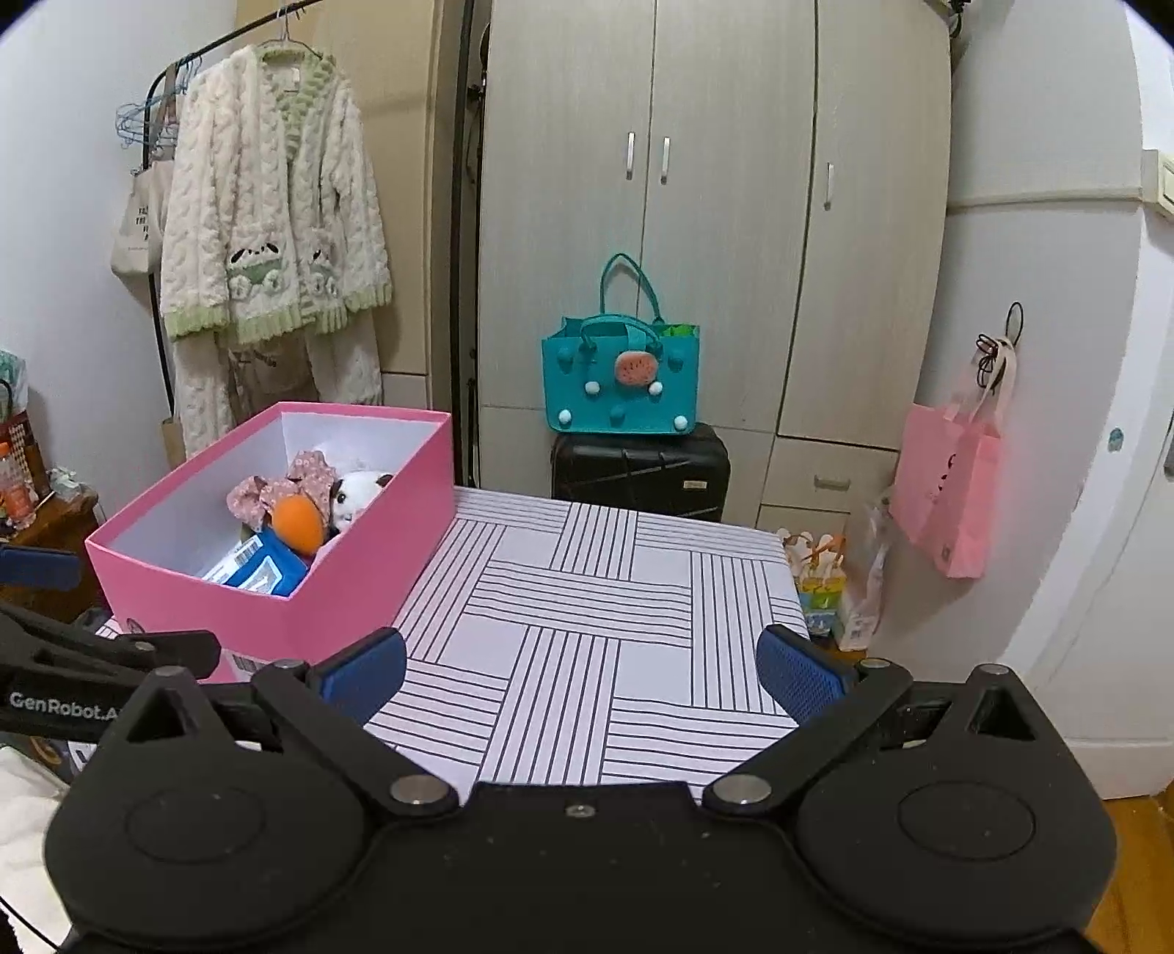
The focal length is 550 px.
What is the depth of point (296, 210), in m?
0.896
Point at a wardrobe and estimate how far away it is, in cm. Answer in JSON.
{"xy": [734, 221], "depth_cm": 99.5}
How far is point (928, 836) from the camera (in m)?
0.039
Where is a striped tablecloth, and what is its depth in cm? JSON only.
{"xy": [588, 624], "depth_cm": 42.2}
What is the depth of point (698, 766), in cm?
30.7
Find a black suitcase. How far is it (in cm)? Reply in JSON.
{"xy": [639, 470], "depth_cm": 105.2}
